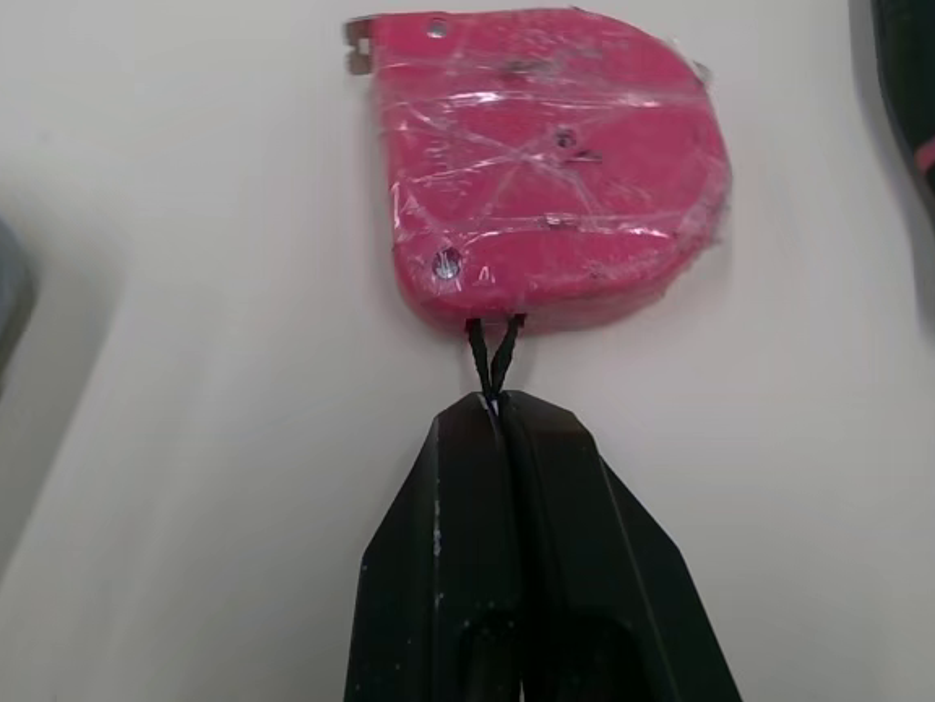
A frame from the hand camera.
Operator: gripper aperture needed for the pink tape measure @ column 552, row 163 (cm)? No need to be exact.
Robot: 6
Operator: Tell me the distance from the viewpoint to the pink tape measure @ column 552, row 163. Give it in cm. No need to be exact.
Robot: 10
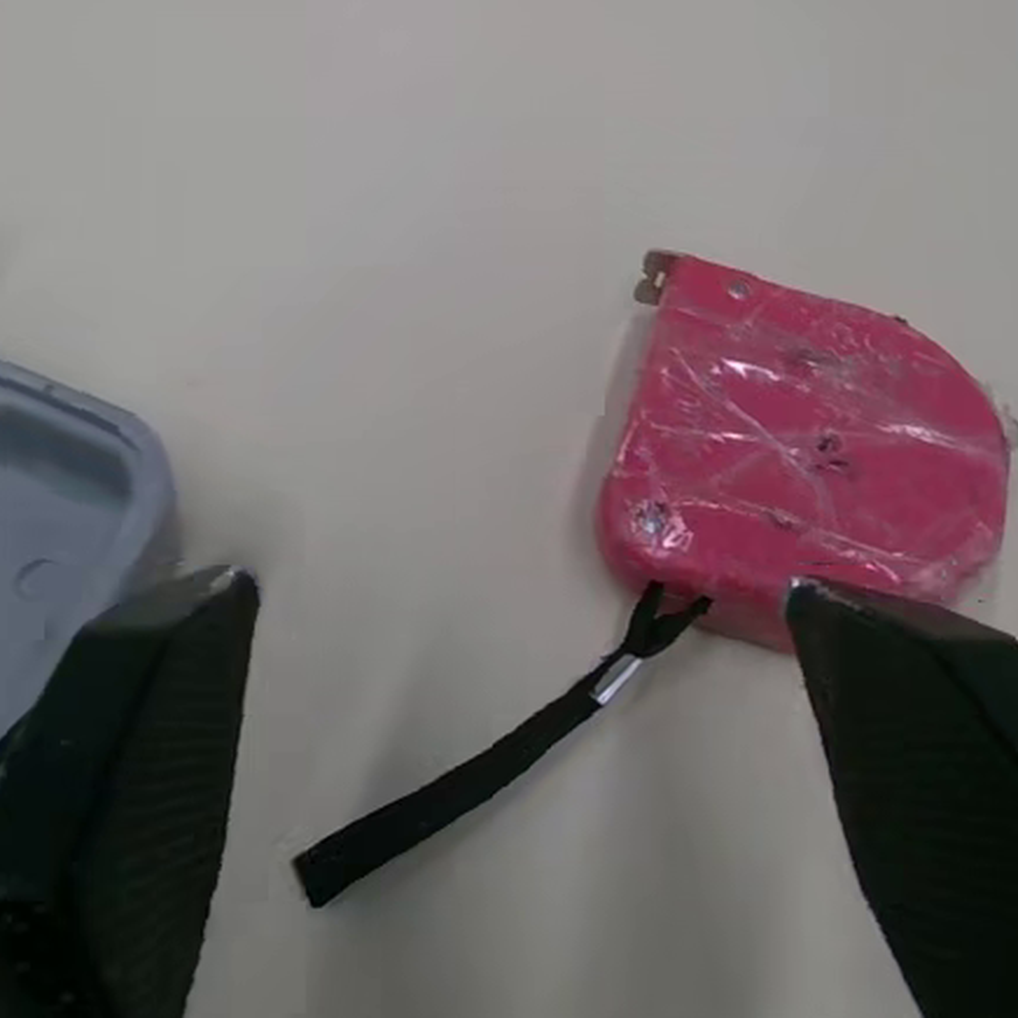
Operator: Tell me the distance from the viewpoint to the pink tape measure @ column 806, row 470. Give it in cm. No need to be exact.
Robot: 13
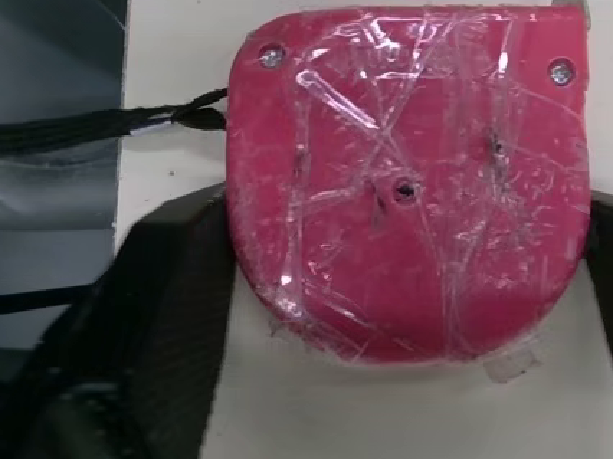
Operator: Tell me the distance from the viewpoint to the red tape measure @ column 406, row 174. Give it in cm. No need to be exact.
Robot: 8
